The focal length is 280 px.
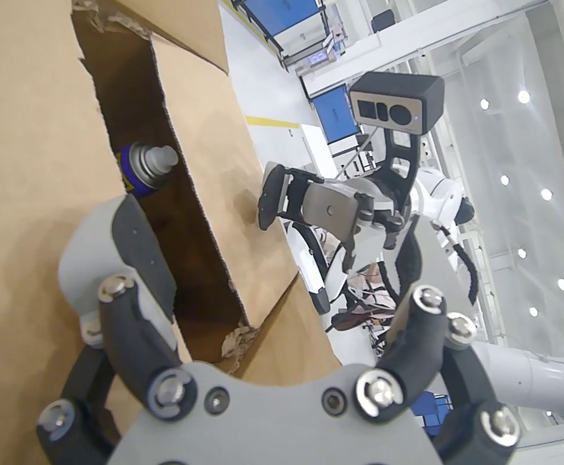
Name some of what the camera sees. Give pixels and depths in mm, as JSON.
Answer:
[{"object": "blue spray can", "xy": [144, 168], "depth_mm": 208}]

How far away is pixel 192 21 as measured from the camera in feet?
0.728

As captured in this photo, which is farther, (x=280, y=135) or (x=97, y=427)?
(x=280, y=135)

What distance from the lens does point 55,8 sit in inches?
4.27

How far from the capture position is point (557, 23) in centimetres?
325.1

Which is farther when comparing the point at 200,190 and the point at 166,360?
the point at 200,190

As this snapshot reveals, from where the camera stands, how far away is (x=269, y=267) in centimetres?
26.8

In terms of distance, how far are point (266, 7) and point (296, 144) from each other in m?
1.847

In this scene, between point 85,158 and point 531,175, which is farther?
point 531,175

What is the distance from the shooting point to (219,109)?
0.248m

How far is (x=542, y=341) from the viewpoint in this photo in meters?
5.736

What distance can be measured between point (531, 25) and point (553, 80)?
35.82 inches

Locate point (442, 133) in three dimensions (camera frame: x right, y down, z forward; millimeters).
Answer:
(3381, -2087, 5670)

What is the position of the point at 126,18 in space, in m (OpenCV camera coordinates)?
(-0.102, -0.138, 0.159)

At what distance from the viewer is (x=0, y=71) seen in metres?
0.085

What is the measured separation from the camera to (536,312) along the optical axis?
18.920 feet

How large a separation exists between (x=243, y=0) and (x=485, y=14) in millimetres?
3467

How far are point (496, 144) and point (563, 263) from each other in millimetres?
2535
